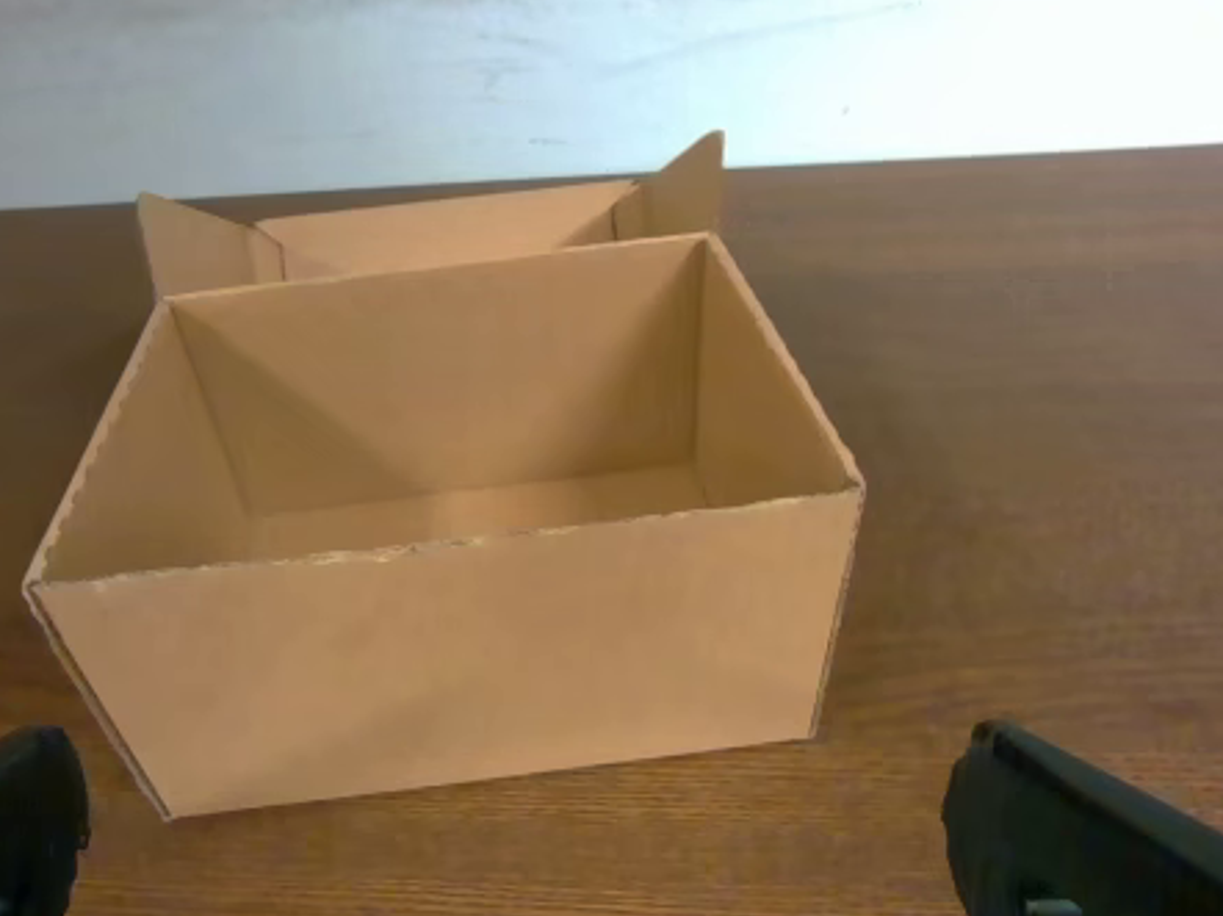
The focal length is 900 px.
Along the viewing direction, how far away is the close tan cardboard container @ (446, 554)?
207 millimeters
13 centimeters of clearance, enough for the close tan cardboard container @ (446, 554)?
No
